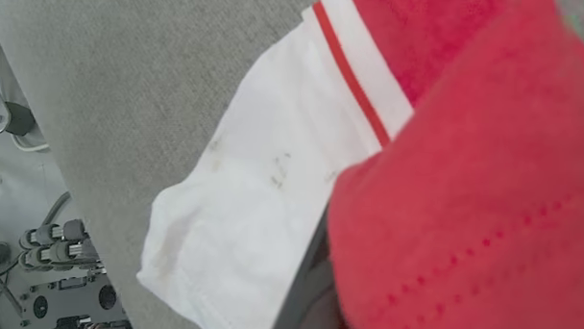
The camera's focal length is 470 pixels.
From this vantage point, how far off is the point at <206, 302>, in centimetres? Around 18.1cm.
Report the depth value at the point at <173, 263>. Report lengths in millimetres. The camera is 190mm from the point at <173, 263>.
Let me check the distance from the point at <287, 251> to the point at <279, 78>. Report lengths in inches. I get 2.3in.
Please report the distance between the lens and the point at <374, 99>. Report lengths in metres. Its depth is about 0.146m.
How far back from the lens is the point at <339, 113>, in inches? Maybe 6.0in.
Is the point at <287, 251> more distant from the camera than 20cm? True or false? False
